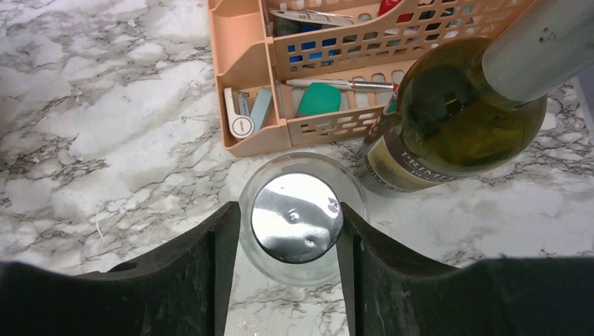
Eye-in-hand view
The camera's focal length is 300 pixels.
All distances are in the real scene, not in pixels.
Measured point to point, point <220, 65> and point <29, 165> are 10.4 inches apart.
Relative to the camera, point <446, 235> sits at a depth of 12.9 inches.
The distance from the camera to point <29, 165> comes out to 14.2 inches.
